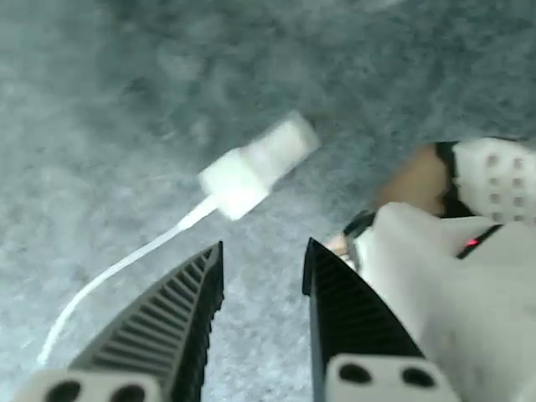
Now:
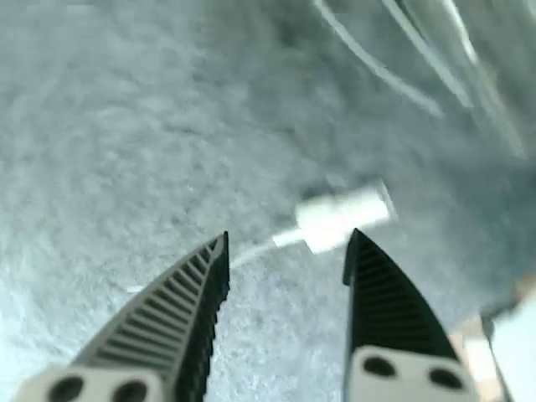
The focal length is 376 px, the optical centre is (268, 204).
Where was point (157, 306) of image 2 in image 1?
on the gripper
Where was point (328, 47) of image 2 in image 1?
out of view
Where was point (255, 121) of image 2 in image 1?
out of view
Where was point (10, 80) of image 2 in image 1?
out of view
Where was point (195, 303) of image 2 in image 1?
on the gripper
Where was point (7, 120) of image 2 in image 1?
out of view
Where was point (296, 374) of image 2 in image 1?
hidden
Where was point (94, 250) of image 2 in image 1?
out of view
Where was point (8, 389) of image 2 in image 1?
out of view
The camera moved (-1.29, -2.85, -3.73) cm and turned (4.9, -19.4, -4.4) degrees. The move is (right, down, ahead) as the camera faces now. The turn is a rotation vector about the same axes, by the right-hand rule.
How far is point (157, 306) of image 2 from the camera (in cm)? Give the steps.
In image 1: it moves with the camera, so can't triangulate
Depth by eye ~ 9.6 cm
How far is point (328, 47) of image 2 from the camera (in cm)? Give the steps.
In image 1: out of view, so can't triangulate
Depth by eye ~ 16.3 cm
